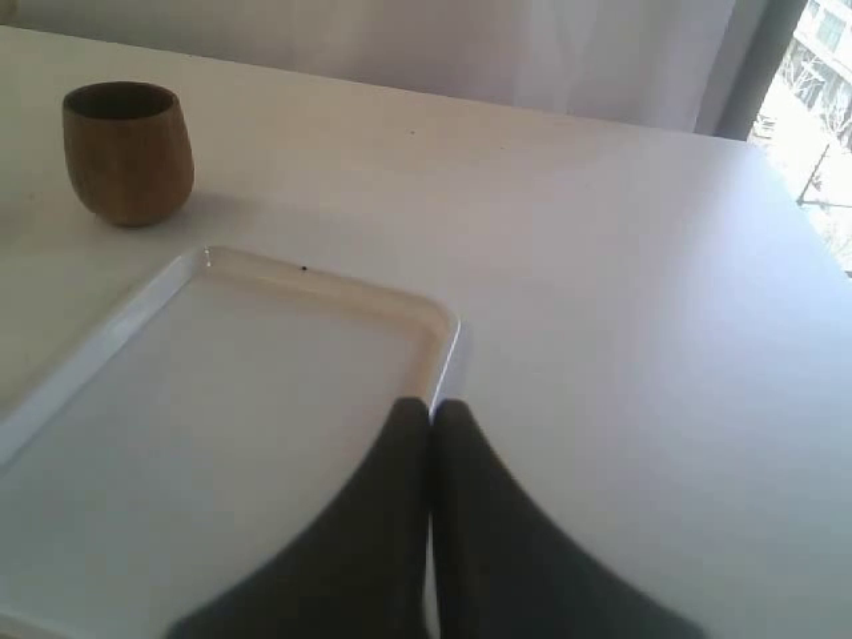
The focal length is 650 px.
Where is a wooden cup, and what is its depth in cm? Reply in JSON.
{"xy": [128, 151], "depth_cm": 40.2}
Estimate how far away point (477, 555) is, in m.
0.070
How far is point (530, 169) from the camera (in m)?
0.588
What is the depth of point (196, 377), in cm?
33.8
